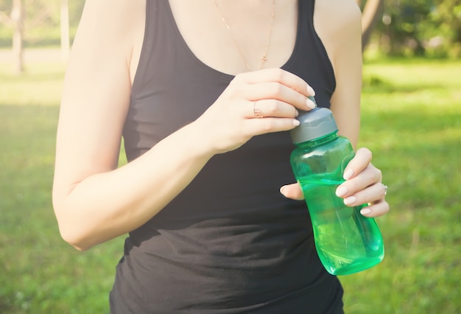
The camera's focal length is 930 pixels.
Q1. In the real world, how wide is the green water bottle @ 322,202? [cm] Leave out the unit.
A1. 6.9

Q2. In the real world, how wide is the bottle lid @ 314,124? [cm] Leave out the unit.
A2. 5.2

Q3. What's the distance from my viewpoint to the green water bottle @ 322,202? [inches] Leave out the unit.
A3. 45.5

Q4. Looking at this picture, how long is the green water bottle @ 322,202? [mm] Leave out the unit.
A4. 206

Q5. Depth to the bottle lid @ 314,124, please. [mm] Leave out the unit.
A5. 1051

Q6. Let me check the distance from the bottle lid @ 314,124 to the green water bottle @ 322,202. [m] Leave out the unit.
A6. 0.141

